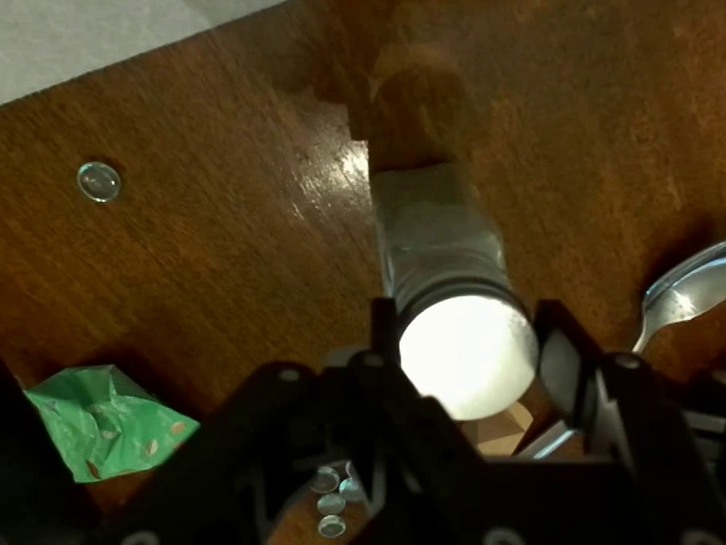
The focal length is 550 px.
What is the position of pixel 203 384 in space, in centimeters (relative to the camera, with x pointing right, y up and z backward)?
(-9.0, -6.3, -31.3)

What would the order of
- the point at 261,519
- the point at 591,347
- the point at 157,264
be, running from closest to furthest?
the point at 261,519
the point at 591,347
the point at 157,264

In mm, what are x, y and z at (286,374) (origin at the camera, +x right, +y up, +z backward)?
(-16, -21, -116)

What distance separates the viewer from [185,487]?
8.6 centimetres

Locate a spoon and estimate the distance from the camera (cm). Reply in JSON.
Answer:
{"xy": [702, 284], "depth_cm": 27.6}

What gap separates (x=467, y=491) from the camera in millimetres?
78

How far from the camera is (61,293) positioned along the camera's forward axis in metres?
0.28

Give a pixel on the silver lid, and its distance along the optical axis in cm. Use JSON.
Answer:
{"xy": [468, 362], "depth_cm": 15.6}

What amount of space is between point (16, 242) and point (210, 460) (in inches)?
9.01

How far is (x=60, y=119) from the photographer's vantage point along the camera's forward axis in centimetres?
24.0

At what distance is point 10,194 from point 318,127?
0.14 m

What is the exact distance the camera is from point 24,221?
0.26 metres

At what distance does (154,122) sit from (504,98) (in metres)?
0.15

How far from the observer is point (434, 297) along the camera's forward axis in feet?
0.51

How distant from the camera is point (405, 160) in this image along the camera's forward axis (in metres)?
0.26

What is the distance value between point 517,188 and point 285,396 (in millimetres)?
192

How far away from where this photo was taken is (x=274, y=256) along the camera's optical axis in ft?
0.91

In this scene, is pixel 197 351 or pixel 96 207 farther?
pixel 197 351

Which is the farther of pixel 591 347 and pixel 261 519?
pixel 591 347
